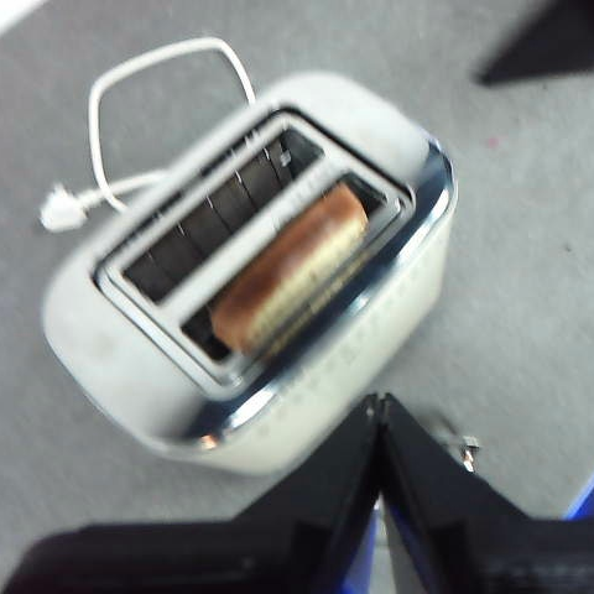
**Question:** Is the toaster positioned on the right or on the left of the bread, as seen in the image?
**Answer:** left

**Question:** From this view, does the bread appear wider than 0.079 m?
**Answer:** no

